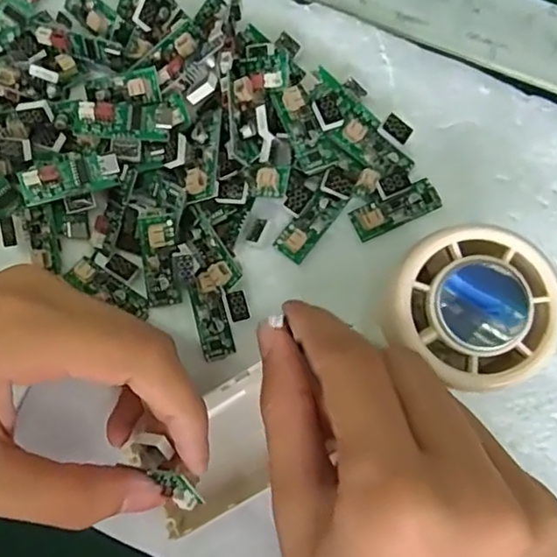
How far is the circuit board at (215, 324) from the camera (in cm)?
23.9
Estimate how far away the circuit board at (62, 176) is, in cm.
23.4
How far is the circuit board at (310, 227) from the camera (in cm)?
24.2
